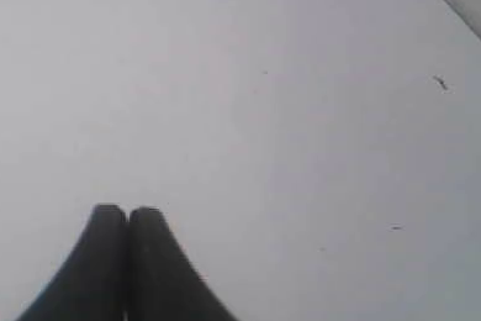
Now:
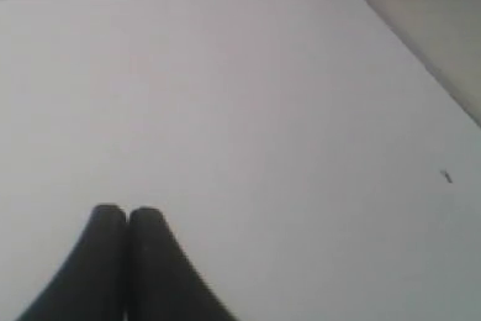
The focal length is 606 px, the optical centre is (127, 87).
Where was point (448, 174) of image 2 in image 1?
[442, 81]
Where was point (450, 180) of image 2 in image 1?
[445, 87]
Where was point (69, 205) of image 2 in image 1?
[57, 113]
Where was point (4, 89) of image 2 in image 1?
out of view
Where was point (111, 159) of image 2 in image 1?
[100, 69]
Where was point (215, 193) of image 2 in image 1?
[205, 101]
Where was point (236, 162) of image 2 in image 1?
[227, 71]
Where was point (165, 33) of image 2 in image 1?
out of view
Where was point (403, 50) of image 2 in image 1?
out of view
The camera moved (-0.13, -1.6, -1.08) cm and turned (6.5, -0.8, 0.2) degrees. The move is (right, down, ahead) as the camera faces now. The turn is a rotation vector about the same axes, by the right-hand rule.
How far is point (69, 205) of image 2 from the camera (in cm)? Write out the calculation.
Same point in image 1: (57, 113)
Lens distortion: small
Corrected for the turn = (57, 113) rotated by (-6.5, 0.8, -0.2) degrees = (65, 183)
Parallax in y = 183 − 205 = -22 px
Pixels from centre = 183 − 87 = 96 px
Depth = (focal length × move down − pixels from centre × move ahead) ÷ parallax = (606 × (-1.6) − 96 × (-1.08)) ÷ (-22) = (-969.6 − (-103.68)) ÷ (-22) = -865.92 ÷ (-22) = 39.4 cm
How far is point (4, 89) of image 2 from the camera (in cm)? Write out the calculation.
Same point in image 1: out of view, so can't triangulate
Depth ≈ 51.0 cm
